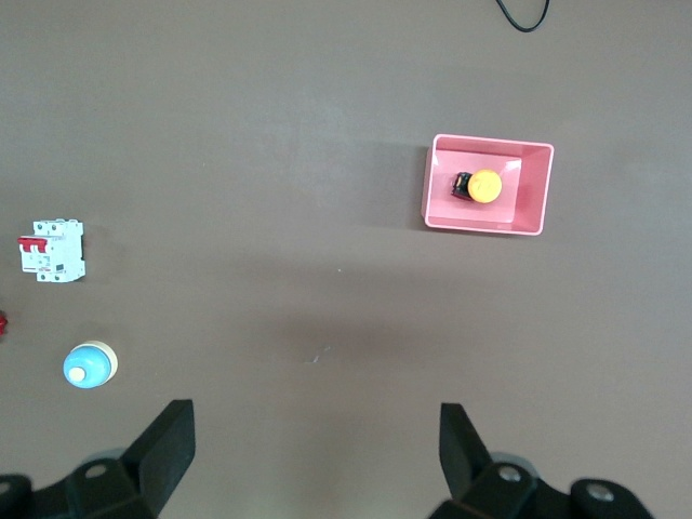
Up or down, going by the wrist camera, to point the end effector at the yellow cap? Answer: up
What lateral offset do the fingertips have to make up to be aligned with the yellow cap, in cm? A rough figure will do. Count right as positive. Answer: 17
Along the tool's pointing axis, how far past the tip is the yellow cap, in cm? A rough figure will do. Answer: 34
